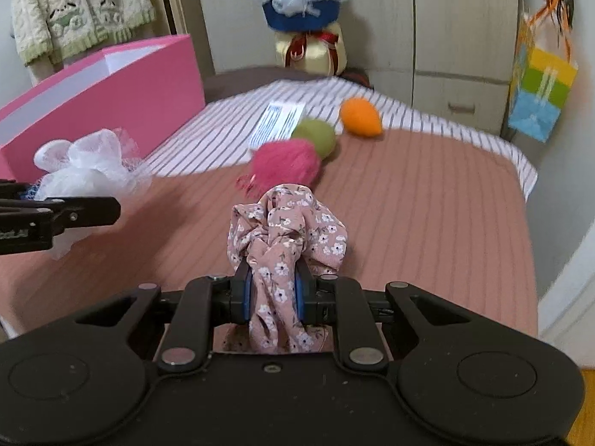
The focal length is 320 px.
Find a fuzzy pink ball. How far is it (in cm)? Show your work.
Position in the image: (292, 161)
Endpoints: (251, 173), (319, 157)
Size in the image = √((319 − 251)² + (173 − 157)²) = 70 px
Physical size ≈ 5.8 cm
Depth = focal length × physical size / size in the image = 320 × 5.8 / 70 = 26.5 cm
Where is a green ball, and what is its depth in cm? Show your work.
Position in the image: (315, 130)
Endpoints: (299, 122), (334, 148)
Size in the image = √((334 − 299)² + (148 − 122)²) = 44 px
Physical size ≈ 4.0 cm
Depth = focal length × physical size / size in the image = 320 × 4.0 / 44 = 29.1 cm
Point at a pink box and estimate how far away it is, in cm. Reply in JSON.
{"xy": [144, 88], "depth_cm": 32.9}
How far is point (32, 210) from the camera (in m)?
0.126
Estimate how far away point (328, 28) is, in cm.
73.4
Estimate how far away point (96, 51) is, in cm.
96.8
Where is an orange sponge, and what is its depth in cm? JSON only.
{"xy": [360, 118], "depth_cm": 31.4}
